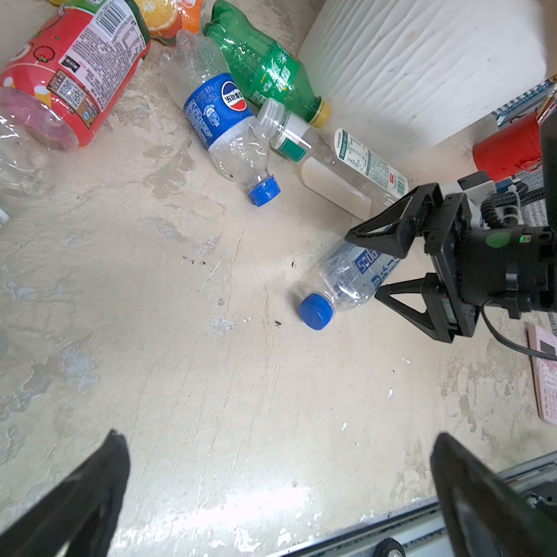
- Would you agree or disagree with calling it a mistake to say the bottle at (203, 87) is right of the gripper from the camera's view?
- Agree
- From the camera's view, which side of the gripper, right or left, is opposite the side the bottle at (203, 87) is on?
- Right
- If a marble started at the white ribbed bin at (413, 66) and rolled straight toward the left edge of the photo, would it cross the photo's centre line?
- Yes
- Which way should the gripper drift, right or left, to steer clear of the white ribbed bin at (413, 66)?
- Left
